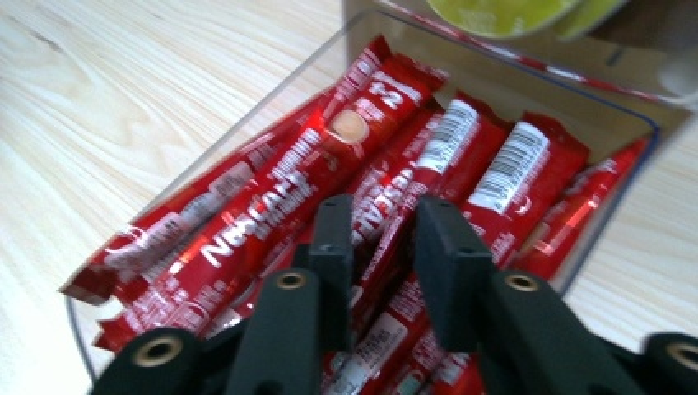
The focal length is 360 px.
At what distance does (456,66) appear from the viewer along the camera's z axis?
136mm

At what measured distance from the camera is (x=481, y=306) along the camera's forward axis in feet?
0.227

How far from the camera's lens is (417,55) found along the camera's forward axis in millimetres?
146

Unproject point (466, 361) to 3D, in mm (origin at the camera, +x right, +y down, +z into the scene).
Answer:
(26, 36, 79)

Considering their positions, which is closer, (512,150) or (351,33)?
(512,150)

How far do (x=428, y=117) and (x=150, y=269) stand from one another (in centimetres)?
11.8

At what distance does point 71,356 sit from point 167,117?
0.502 ft

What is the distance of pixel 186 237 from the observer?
122 millimetres

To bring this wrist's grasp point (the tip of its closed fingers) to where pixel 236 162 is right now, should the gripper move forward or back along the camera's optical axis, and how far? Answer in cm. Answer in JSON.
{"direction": "forward", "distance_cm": 1.8}

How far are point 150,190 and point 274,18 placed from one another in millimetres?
190

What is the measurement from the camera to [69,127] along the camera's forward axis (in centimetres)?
24.4

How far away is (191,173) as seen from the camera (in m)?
0.217

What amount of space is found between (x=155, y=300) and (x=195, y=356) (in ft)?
0.194

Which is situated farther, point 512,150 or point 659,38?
point 512,150

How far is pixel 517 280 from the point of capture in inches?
2.70

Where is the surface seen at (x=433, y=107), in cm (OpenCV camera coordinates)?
(3.5, -3.7, 14.6)

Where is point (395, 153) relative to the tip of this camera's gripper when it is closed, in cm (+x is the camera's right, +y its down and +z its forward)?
(0.9, -2.5, 2.2)

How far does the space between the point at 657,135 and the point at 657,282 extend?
0.106 m

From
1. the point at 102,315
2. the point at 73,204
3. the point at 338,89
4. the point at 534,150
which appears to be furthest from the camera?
the point at 73,204

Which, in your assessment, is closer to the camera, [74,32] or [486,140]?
[486,140]

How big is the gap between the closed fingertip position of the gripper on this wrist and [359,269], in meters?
0.015

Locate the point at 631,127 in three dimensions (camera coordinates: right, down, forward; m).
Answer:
(0.085, -0.021, 0.106)

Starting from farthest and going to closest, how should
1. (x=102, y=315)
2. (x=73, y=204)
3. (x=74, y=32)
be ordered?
1. (x=74, y=32)
2. (x=73, y=204)
3. (x=102, y=315)

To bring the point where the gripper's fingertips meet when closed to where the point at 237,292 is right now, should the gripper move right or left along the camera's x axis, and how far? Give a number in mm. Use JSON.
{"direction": "left", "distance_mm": 44}

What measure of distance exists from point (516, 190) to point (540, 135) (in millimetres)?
22

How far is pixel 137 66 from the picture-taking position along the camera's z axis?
0.917ft

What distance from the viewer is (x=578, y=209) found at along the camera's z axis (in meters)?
0.102
